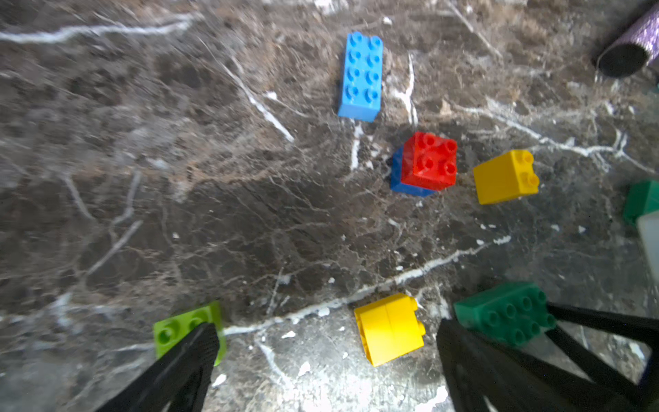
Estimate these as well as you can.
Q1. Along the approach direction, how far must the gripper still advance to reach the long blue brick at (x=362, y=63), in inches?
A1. 6.2 inches

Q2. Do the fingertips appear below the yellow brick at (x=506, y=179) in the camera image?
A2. yes

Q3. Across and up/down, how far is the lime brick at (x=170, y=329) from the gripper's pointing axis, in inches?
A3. 3.4 inches to the left / 1.3 inches down

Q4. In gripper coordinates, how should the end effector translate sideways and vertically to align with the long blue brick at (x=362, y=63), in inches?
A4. 1.3 inches to the right / 3.8 inches up

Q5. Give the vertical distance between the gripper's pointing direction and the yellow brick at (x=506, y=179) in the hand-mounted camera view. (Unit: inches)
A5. 0.8 inches up

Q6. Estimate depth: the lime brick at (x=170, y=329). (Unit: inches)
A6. 5.2 inches

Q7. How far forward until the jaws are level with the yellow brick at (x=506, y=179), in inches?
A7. 4.1 inches

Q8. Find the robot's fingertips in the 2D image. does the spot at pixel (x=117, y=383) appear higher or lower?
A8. lower

